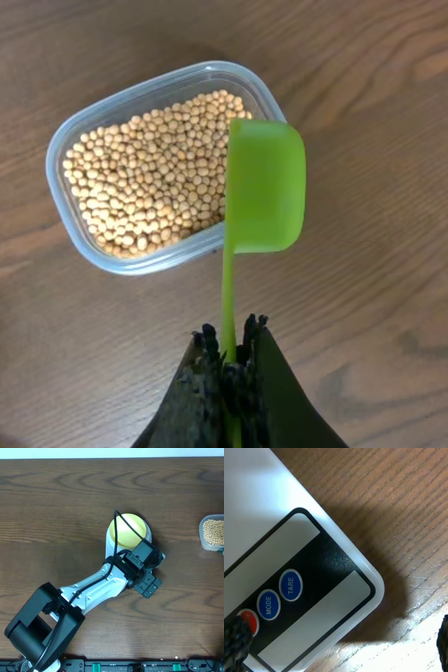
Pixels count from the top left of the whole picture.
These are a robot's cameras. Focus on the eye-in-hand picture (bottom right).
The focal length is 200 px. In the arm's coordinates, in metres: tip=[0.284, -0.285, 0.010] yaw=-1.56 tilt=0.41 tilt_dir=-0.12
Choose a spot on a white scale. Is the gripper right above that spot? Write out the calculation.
White scale: at (239, 522)
Where the gripper would land: (343, 626)
Offset right in the image: about -0.046 m
Offset up in the image: about 0.051 m
Image right, in the arm's axes = (cos(yaw), sin(yaw)) = (cos(-1.56), sin(-1.56)) = (0.011, -1.000)
Image up, in the arm's axes = (-sin(yaw), cos(yaw)) = (1.000, 0.011)
Move = offset right * image right + offset up * image up = -0.046 * (0.011, -1.000) + 0.051 * (1.000, 0.011) = (0.050, 0.047) m
Goal = tip + move = (0.284, -0.285) + (0.050, 0.047) = (0.334, -0.238) m
Distance to move = sqrt(0.050^2 + 0.047^2) = 0.069 m
Lined up (within 0.02 m)? 0.069 >= 0.02, so no
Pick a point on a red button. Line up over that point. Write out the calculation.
Red button: at (250, 622)
Where the gripper would land: (343, 626)
Offset right in the image: about -0.045 m
Offset up in the image: about 0.004 m
Image right, in the arm's axes = (cos(yaw), sin(yaw)) = (cos(-1.56), sin(-1.56)) = (0.011, -1.000)
Image up, in the arm's axes = (-sin(yaw), cos(yaw)) = (1.000, 0.011)
Move = offset right * image right + offset up * image up = -0.045 * (0.011, -1.000) + 0.004 * (1.000, 0.011) = (0.004, 0.045) m
Goal = tip + move = (0.284, -0.285) + (0.004, 0.045) = (0.288, -0.240) m
Distance to move = sqrt(0.004^2 + 0.045^2) = 0.045 m
Lined up to begin with (within 0.02 m)? 0.045 >= 0.02, so no
